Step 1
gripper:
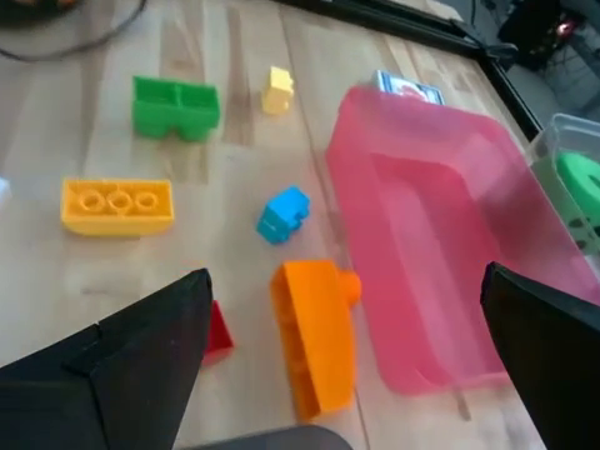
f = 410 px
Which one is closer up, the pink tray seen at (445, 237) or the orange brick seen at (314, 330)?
orange brick
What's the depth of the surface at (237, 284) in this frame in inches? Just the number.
11.0
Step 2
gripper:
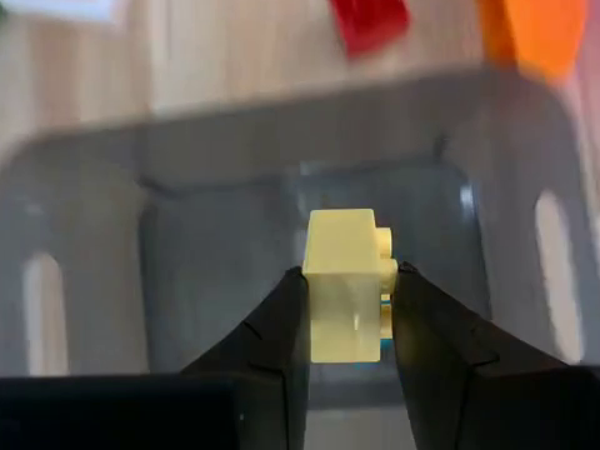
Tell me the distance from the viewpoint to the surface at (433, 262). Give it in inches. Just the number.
7.7
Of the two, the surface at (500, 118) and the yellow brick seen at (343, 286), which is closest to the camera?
yellow brick seen at (343, 286)
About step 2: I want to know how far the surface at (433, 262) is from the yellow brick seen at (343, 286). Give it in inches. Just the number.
4.3
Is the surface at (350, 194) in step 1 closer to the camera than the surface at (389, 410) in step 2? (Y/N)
N
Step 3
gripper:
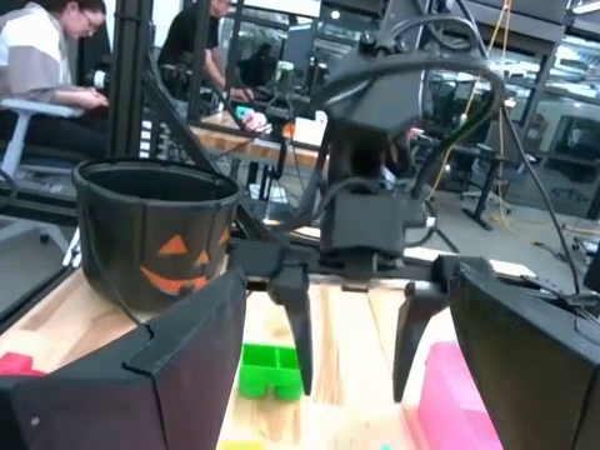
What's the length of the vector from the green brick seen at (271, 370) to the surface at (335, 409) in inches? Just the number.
2.8
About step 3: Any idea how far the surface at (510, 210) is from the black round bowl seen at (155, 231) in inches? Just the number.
206.5
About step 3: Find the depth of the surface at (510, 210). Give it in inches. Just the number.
191.2
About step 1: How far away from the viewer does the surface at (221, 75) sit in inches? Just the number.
15.9
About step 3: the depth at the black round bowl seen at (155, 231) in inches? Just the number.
15.1
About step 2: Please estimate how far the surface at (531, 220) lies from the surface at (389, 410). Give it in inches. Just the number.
4.5
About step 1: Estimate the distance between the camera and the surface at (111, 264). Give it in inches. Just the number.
10.2
